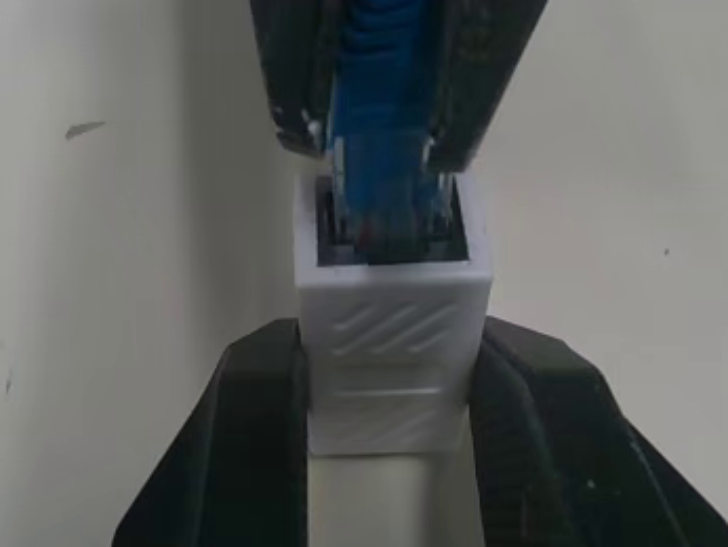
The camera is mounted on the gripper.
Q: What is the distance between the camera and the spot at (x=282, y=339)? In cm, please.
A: 8.7 cm.
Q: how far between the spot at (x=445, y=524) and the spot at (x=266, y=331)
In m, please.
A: 0.032 m.
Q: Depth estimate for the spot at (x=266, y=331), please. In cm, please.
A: 9.0 cm.
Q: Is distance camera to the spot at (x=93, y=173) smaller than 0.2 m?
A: Yep.
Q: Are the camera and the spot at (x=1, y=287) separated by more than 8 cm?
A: Yep.
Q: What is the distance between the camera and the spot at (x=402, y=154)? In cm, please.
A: 7.4 cm.
